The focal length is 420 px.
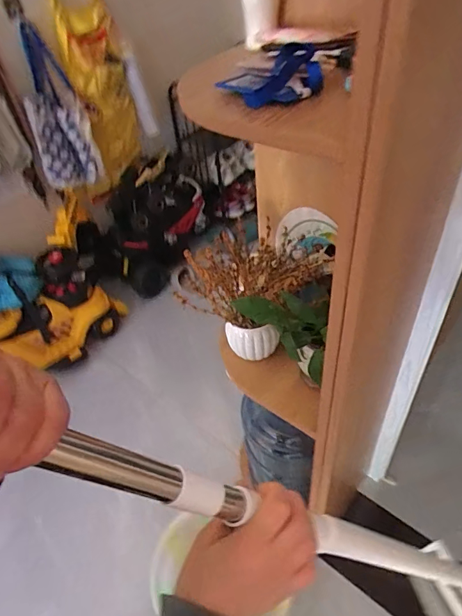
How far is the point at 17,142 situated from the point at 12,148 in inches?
1.90

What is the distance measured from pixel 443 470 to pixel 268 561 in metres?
1.156

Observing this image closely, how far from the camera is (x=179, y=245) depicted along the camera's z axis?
2.054 meters

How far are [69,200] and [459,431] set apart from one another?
1643 mm

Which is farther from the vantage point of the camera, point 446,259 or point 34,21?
point 34,21

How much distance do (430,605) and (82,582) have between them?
0.857 m

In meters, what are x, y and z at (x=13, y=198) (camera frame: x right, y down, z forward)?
(-0.740, -0.373, 1.425)

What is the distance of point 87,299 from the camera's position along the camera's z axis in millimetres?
1606

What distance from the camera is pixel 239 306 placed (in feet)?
2.323

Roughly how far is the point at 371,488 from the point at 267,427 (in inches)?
19.61

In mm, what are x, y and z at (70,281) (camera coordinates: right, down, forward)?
(-603, -100, 1578)

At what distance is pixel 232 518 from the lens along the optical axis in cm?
34.0

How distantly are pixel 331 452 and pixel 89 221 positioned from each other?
1479 mm

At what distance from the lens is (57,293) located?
1.579 m

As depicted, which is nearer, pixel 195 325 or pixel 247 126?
pixel 247 126

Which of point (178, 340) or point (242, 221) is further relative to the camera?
point (242, 221)

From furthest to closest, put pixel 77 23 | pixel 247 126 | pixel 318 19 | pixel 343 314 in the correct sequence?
1. pixel 77 23
2. pixel 318 19
3. pixel 343 314
4. pixel 247 126

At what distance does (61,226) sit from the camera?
1564 millimetres

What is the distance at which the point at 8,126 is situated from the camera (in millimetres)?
1383

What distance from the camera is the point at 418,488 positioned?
124.1cm

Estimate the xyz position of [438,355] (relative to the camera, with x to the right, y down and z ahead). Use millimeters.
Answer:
(1052, 242, 2132)

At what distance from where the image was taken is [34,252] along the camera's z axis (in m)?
1.570

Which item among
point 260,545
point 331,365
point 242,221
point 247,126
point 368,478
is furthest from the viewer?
point 242,221
